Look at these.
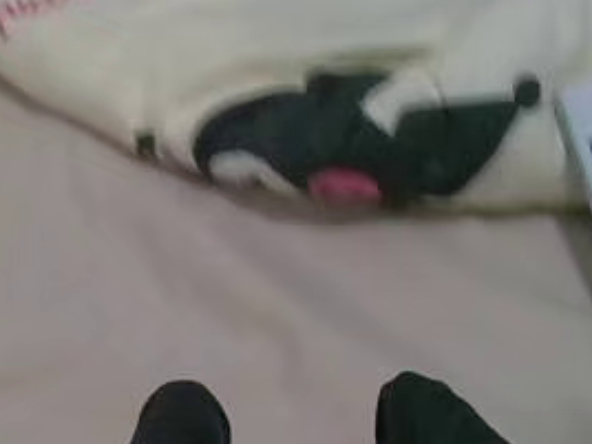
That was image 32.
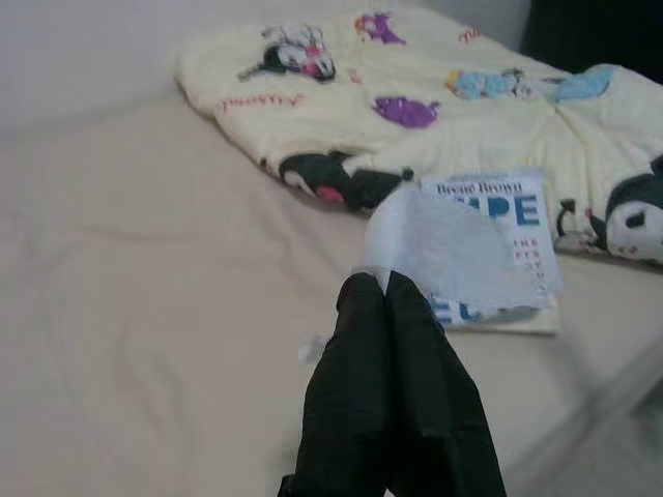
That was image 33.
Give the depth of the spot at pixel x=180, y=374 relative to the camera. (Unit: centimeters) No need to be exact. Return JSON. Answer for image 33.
{"estimate_cm": 42}

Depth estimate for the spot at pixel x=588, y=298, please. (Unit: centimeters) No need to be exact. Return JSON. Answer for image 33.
{"estimate_cm": 48}

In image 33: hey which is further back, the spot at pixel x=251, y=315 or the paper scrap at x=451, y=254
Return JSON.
{"estimate": "spot at pixel x=251, y=315"}

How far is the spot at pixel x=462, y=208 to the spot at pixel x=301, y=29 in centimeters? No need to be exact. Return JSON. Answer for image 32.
{"estimate_cm": 15}

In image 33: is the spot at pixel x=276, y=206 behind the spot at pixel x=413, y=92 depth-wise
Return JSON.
{"estimate": false}

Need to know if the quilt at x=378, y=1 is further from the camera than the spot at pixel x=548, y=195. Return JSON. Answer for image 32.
{"estimate": true}

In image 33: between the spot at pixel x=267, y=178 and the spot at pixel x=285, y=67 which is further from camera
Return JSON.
{"estimate": "spot at pixel x=285, y=67"}

